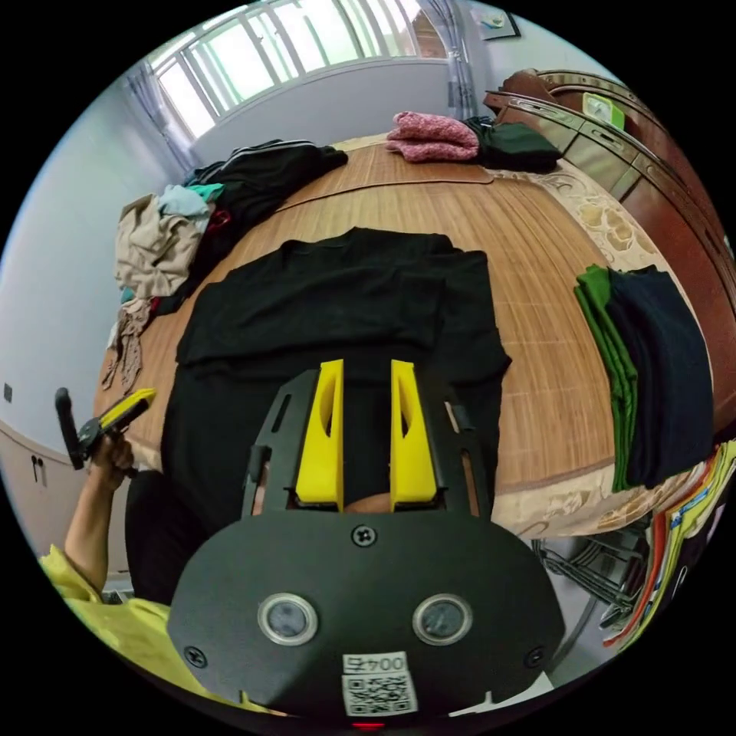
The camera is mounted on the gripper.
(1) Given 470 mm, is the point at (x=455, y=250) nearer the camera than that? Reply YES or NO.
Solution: YES
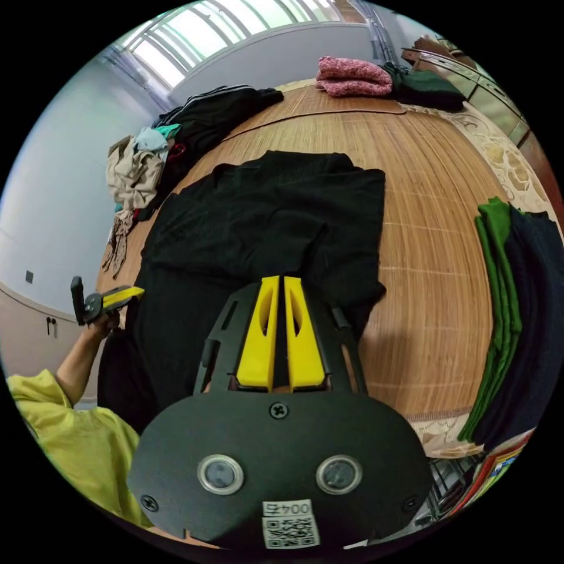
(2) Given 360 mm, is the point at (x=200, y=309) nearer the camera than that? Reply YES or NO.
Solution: YES
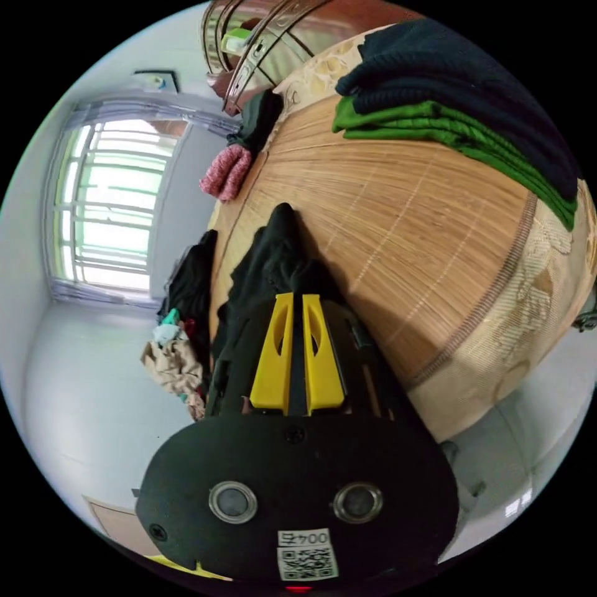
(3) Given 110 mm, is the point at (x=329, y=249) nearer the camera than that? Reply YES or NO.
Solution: NO
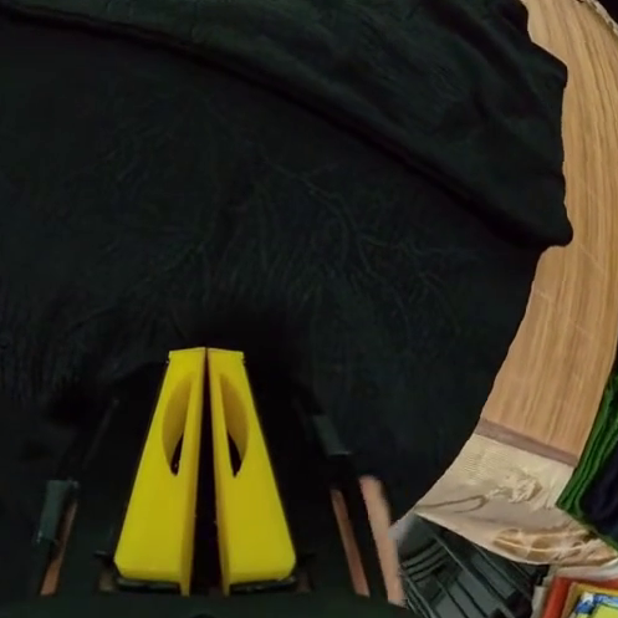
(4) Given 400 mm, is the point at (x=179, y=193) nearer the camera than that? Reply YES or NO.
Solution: YES
